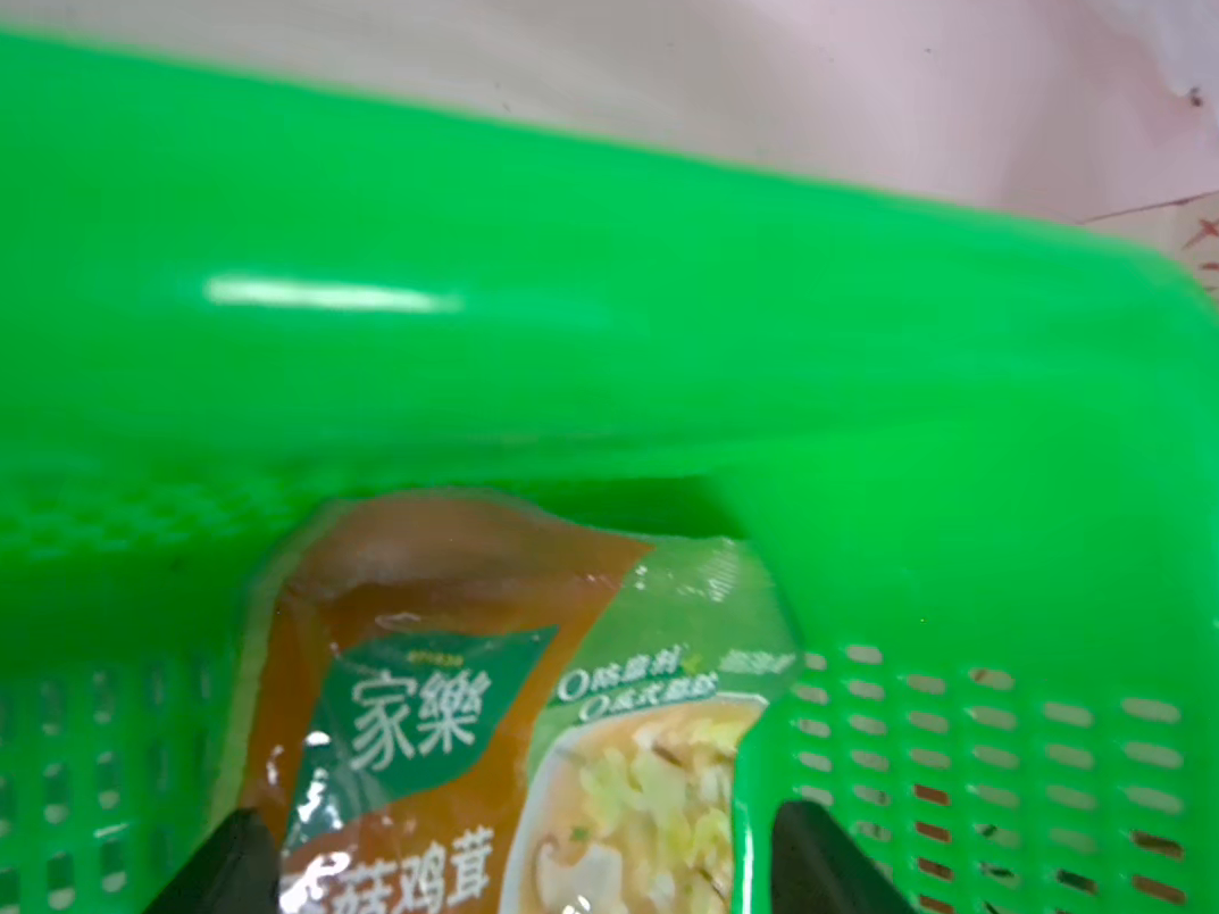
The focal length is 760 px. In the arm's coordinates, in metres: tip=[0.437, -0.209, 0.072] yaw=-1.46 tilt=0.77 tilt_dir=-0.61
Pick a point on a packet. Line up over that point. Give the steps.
Packet: at (511, 676)
Spot straight below the gripper: (437, 782)
Error right in the picture ≈ 0.012 m
Error up in the picture ≈ 0.014 m
Picture right, in the arm's axes = (cos(yaw), sin(yaw)) = (cos(-1.46), sin(-1.46)) = (0.111, -0.994)
Picture up, in the arm's axes = (-sin(yaw), cos(yaw)) = (0.994, 0.111)
Move = error right × picture right + error up × picture up = 0.012 × (0.111, -0.994) + 0.014 × (0.994, 0.111) = (0.015, -0.010) m
Goal = tip + move = (0.437, -0.209) + (0.015, -0.010) = (0.452, -0.219) m
Distance to move = √(0.015² + (-0.010)²) = 0.018 m
Lined up before moving (within 0.02 m)? 0.018 < 0.02, so yes
